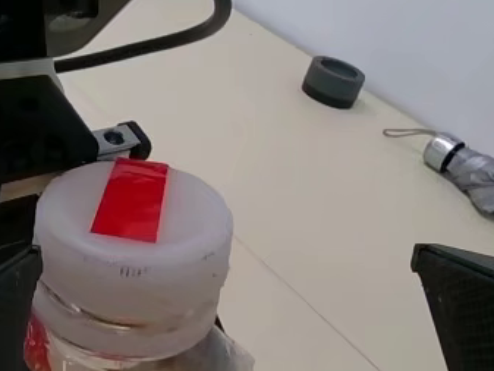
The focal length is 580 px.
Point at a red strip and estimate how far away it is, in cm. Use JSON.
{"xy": [134, 197], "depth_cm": 12.6}
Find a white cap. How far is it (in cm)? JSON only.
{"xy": [134, 282], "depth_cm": 10.9}
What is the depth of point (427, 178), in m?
0.57
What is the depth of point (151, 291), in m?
0.11
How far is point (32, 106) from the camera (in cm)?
15.8
